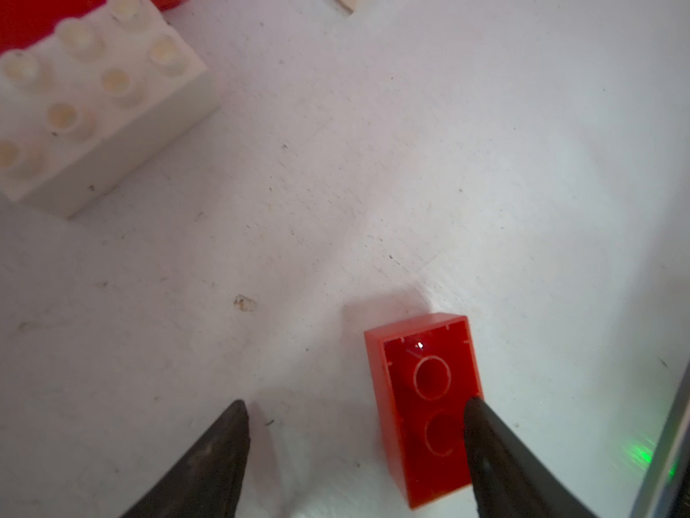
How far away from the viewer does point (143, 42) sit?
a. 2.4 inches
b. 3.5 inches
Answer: b.
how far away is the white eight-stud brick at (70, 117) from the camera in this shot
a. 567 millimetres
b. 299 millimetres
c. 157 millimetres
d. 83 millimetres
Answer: d.
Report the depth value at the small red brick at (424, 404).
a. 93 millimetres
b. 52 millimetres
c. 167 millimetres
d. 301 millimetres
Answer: a.
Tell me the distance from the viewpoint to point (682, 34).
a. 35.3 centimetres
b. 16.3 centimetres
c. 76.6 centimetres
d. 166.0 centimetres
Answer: b.
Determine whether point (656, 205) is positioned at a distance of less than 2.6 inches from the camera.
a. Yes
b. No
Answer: b.
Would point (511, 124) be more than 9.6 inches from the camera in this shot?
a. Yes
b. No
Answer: b.
